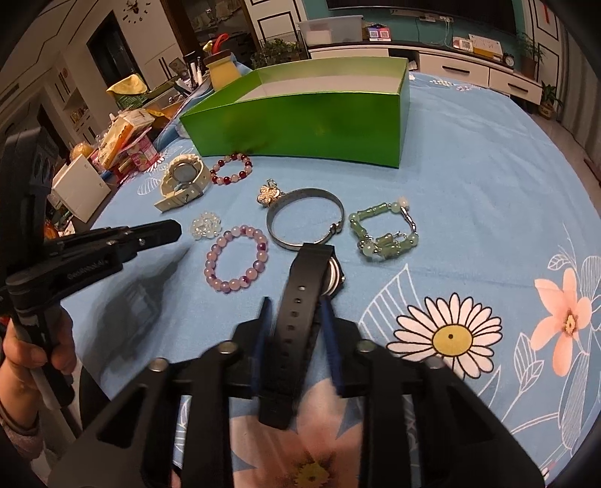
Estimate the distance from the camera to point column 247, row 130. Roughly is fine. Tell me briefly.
Roughly 232 mm.

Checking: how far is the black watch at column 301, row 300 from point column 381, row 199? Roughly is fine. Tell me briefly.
Estimated: 112 mm.

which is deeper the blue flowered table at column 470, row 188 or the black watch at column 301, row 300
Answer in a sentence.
My answer is the blue flowered table.

